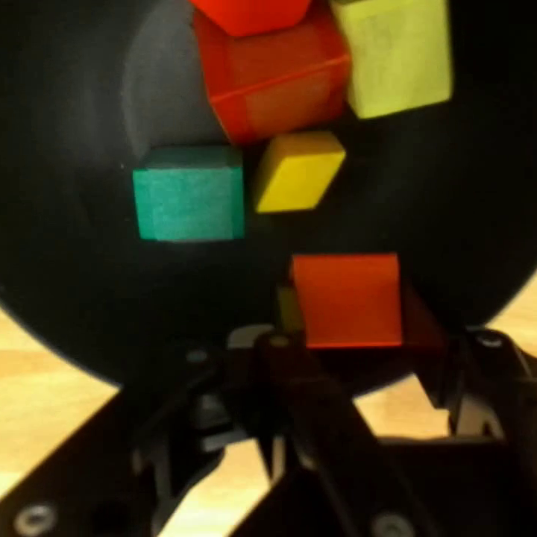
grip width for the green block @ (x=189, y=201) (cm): 3
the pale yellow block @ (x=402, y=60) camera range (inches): 6
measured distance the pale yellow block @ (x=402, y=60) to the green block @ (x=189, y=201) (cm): 7
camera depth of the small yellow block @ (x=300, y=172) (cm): 17
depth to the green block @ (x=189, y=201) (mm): 167
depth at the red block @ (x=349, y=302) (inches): 6
